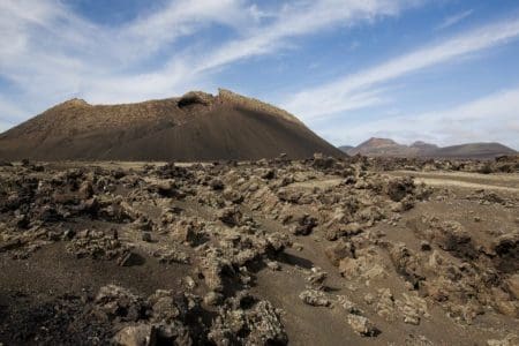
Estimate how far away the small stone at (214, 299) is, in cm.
879.3
